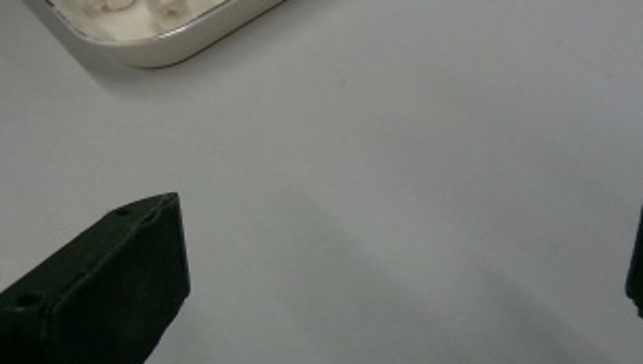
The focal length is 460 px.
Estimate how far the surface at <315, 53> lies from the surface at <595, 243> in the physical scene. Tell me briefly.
Somewhere around 12.2 cm.

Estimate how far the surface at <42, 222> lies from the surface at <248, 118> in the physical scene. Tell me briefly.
Somewhere around 7.3 cm.

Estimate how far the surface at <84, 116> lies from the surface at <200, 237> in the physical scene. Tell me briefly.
Somewhere around 7.3 cm.

